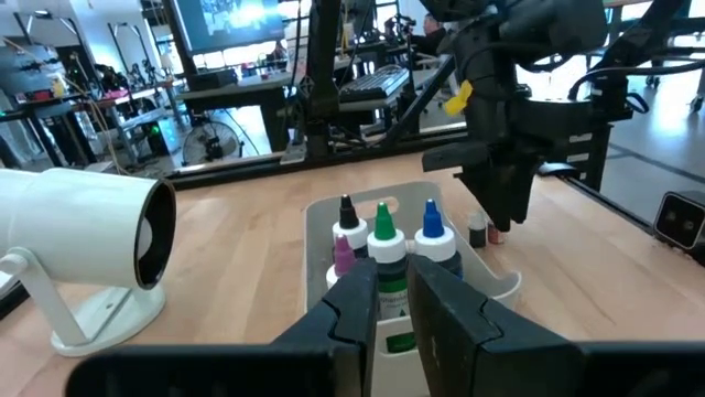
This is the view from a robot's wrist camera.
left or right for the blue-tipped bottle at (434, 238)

right

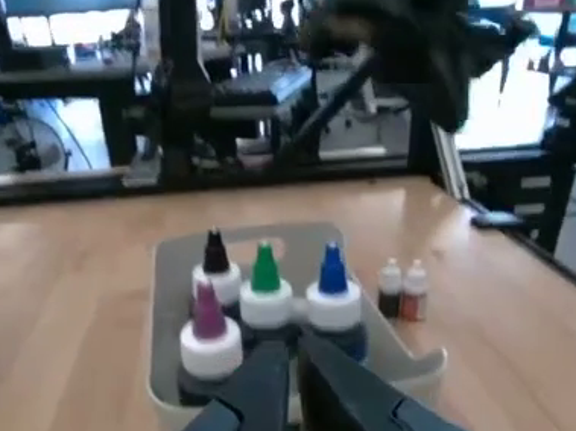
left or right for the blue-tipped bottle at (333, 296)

right

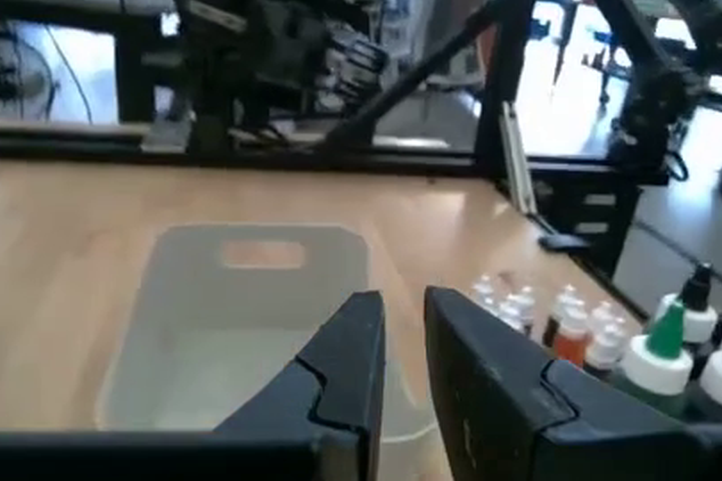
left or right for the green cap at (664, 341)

right

